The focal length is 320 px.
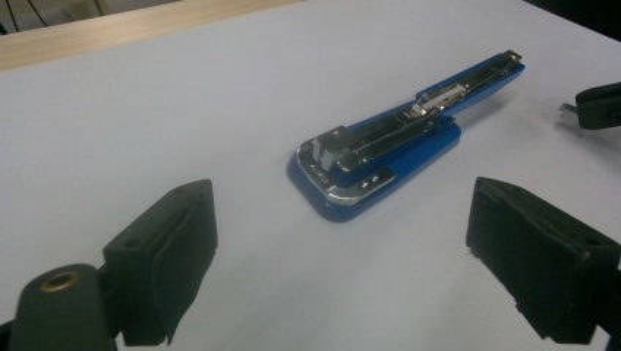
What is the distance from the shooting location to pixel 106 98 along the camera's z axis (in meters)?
0.237

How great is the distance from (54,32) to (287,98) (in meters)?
0.255

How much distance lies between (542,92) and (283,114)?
25.6 centimetres

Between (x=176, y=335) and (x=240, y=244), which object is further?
(x=240, y=244)

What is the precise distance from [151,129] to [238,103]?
6.6 centimetres

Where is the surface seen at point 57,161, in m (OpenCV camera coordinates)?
(-0.159, -0.009, 0.198)

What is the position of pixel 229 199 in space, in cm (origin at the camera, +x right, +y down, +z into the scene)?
(-5.0, 1.5, 19.4)

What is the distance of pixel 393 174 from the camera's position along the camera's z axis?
200mm

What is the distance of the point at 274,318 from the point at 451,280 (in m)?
0.099

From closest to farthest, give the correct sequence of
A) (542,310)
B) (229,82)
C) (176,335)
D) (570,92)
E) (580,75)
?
(542,310)
(176,335)
(229,82)
(570,92)
(580,75)

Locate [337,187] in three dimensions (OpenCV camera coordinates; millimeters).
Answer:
(16, 7, 188)

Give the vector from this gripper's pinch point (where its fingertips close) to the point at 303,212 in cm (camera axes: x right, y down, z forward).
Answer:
(-1.4, 1.5, 8.0)

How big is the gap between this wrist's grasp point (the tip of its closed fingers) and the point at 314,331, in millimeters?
79

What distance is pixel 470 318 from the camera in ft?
0.540

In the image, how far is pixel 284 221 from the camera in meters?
0.188

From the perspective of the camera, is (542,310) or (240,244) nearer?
(542,310)

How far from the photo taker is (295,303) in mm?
160

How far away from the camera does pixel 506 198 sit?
7.9cm

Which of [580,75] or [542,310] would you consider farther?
[580,75]

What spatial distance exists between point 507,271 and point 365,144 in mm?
121

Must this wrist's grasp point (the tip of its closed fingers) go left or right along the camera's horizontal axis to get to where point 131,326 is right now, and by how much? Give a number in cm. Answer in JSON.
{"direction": "left", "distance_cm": 4.8}

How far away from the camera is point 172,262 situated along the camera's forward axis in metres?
0.070

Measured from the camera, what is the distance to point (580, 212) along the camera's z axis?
0.217m

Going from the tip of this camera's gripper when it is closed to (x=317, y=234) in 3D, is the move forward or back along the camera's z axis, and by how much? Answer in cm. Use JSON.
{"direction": "forward", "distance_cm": 7.2}

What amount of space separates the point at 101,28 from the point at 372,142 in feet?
1.045

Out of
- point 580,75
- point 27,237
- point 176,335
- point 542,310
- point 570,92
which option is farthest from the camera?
point 580,75

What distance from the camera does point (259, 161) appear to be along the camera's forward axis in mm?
215
